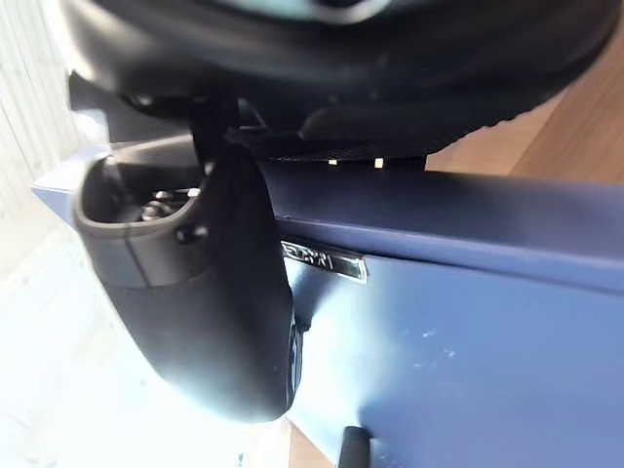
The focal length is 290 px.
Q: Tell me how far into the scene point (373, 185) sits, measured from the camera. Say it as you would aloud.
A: Seventy-eight millimetres.
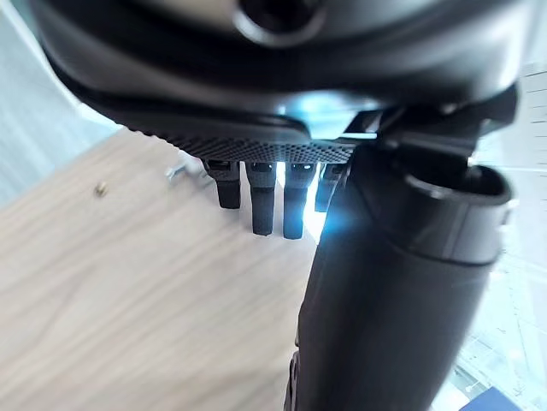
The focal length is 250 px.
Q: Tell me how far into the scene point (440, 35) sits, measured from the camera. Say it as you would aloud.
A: Thirty-six millimetres.
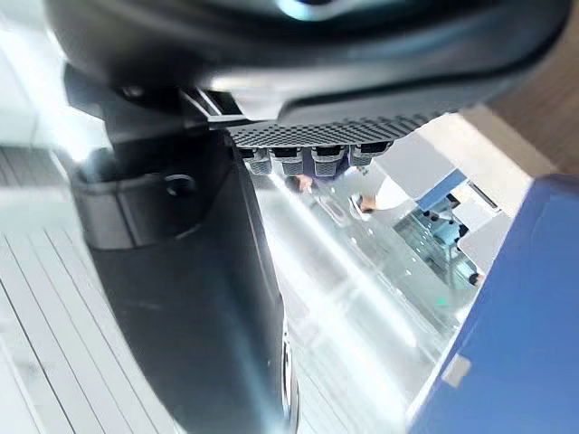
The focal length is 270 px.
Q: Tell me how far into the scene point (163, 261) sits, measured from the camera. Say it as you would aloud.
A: Fifty-one millimetres.
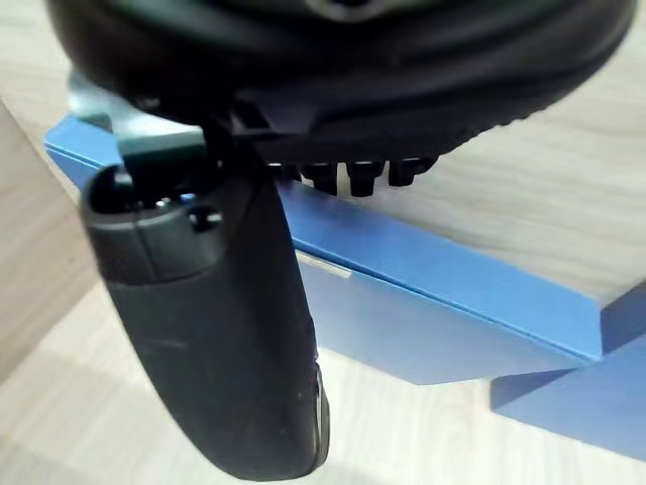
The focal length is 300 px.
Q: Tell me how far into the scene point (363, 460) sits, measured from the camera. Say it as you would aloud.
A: Two hundred ninety-three millimetres.
